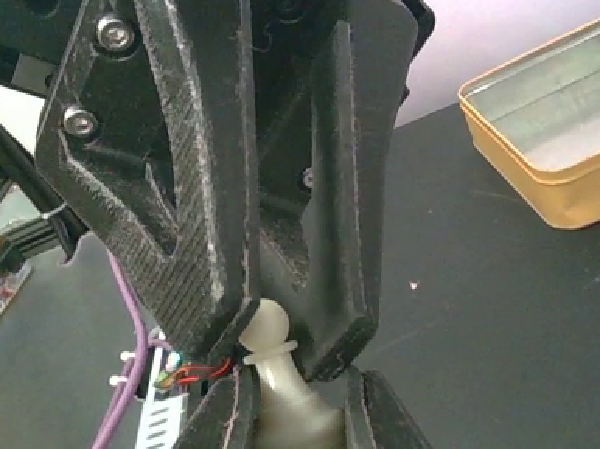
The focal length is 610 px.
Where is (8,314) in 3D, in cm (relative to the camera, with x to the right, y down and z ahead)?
(-35.5, 11.0, 73.2)

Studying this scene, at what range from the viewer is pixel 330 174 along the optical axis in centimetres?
10.4

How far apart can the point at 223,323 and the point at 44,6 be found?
90 mm

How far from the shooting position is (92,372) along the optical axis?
22.52 inches

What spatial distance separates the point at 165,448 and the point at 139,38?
413mm

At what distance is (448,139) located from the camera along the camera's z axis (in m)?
0.627

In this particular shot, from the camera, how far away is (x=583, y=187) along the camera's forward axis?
438 mm

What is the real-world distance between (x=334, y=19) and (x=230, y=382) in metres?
0.075

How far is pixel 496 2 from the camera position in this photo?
0.679m

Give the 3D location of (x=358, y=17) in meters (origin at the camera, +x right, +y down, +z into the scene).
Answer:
(0.012, -0.041, 0.119)

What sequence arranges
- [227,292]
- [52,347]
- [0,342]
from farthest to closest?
[0,342] → [52,347] → [227,292]

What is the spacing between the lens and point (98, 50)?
0.371ft

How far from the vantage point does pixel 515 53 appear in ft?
2.345

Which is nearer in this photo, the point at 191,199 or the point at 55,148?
the point at 191,199

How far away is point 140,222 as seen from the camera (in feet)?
0.334

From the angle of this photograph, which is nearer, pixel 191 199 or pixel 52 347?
pixel 191 199

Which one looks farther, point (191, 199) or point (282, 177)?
point (282, 177)

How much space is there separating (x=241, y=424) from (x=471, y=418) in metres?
0.336

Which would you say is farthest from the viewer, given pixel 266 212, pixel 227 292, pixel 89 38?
pixel 266 212

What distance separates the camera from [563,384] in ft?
1.215

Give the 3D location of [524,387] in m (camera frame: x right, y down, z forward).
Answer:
(0.137, 0.099, 0.380)

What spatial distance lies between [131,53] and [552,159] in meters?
0.495
